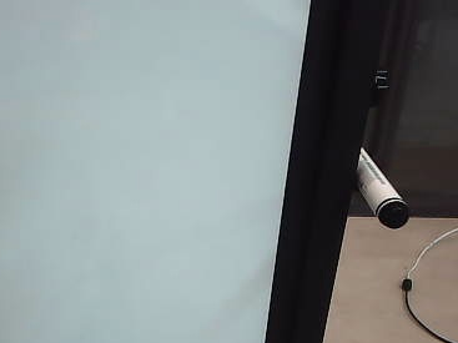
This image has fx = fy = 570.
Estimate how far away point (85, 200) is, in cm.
35.8
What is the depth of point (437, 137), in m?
1.922
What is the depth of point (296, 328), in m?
0.397
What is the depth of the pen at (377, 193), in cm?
33.9
